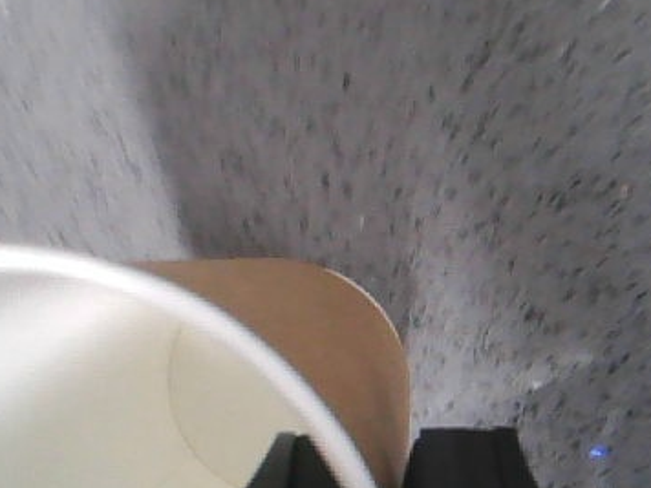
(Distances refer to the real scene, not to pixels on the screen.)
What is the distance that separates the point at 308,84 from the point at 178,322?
0.10 meters

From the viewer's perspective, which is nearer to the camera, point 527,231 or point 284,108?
point 527,231

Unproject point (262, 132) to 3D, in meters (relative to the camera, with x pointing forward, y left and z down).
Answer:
(0.265, 0.018, -0.032)

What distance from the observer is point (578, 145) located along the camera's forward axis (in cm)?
22.7

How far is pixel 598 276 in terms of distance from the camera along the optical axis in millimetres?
227

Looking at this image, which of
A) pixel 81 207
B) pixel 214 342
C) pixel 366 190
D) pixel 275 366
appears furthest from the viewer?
pixel 81 207

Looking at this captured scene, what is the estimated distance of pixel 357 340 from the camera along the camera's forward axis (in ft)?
0.46

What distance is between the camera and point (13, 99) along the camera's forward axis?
30.5cm

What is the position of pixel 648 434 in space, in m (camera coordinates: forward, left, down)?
(0.224, -0.082, 0.049)

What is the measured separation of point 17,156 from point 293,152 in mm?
102

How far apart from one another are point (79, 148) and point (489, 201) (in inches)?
5.33

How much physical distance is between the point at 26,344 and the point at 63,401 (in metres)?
0.02

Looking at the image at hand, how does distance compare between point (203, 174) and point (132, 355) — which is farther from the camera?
point (203, 174)

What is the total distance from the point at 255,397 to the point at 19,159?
15.2cm

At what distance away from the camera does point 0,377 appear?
0.14 metres

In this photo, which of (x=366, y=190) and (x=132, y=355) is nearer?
(x=132, y=355)

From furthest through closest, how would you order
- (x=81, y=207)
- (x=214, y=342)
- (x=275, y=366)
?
(x=81, y=207), (x=214, y=342), (x=275, y=366)

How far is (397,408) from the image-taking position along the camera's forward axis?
5.42 inches

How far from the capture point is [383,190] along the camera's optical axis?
24.9cm

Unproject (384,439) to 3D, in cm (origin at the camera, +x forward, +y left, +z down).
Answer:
(10.2, -0.7, 2.2)

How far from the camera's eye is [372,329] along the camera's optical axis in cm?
16.9

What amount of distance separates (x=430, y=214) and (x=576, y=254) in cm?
4.1

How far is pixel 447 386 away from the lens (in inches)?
9.55
